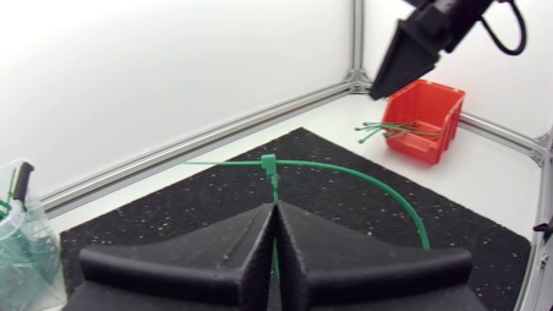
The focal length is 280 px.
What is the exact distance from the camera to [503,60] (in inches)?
20.65

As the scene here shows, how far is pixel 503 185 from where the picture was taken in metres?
0.45

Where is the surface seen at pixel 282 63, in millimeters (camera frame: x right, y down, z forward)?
(16, -258, 748)

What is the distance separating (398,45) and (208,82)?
48.4cm

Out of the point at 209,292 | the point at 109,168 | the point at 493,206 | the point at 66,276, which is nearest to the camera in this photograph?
the point at 209,292

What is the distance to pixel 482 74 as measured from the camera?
592 millimetres

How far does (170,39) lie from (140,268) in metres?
0.59

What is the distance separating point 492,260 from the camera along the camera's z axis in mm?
302

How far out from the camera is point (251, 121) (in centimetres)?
70.5

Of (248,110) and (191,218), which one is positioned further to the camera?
(248,110)

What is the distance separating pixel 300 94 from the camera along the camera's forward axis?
83.6 cm

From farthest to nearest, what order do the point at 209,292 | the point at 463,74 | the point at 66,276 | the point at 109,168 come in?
the point at 463,74 > the point at 109,168 > the point at 66,276 > the point at 209,292

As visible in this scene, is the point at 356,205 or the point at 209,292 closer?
the point at 209,292

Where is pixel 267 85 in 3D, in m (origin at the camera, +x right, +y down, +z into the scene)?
(-0.025, -0.193, 0.745)

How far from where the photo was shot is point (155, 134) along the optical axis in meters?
0.59

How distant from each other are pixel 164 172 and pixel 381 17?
78.5 cm

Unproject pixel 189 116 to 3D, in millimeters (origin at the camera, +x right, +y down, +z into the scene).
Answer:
(-208, -90, 632)

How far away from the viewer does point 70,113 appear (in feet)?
1.46

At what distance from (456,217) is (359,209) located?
0.578 ft

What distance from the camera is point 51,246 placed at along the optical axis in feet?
1.09

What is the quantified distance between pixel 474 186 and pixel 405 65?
0.38 m

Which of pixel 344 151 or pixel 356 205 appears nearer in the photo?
pixel 356 205

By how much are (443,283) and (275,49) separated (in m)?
0.74
